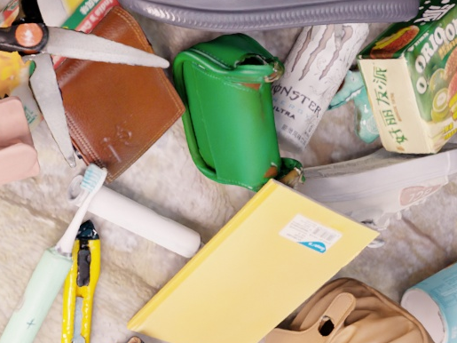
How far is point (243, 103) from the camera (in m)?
0.672
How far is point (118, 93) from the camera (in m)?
0.651
